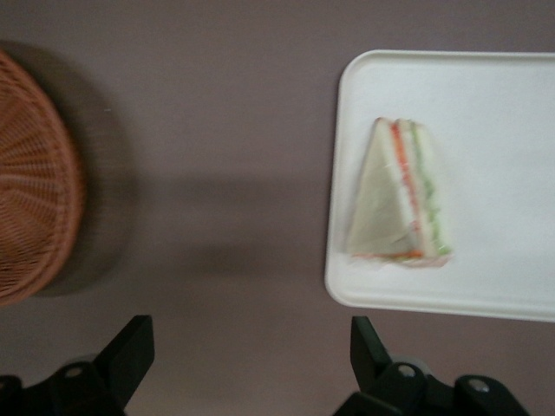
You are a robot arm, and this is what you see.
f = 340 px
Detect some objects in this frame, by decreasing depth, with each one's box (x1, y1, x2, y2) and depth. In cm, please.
- brown wicker basket: [0, 50, 85, 305]; 37.4 cm
- sandwich: [347, 118, 452, 267]; 35.7 cm
- white tray: [325, 50, 555, 322]; 32.9 cm

